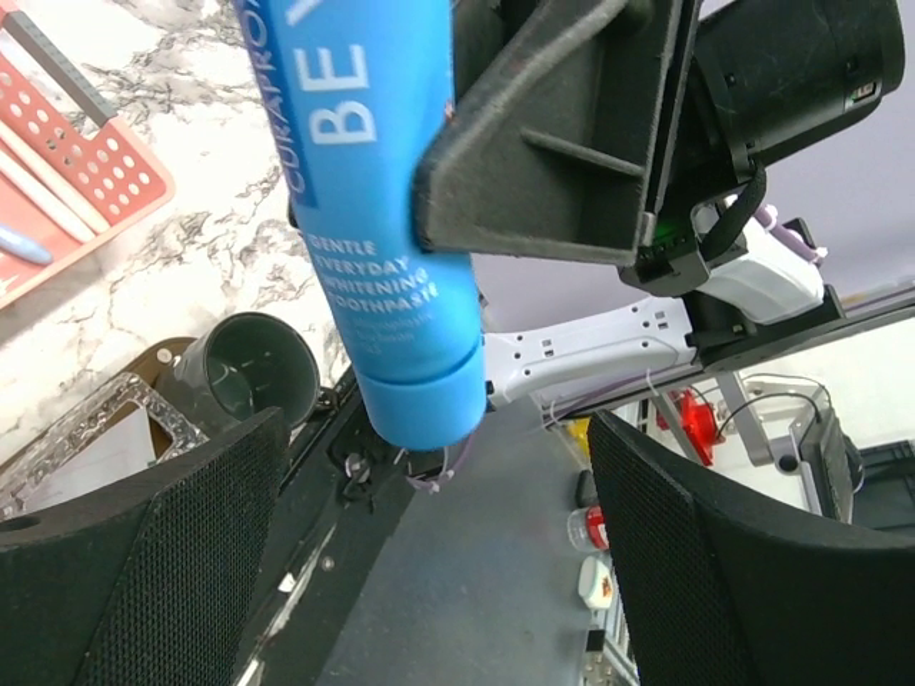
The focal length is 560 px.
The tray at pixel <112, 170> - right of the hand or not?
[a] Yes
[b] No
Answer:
b
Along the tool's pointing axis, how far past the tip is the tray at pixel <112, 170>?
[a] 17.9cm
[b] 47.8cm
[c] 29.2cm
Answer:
c
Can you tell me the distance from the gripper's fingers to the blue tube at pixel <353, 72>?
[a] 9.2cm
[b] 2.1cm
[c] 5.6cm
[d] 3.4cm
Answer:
a
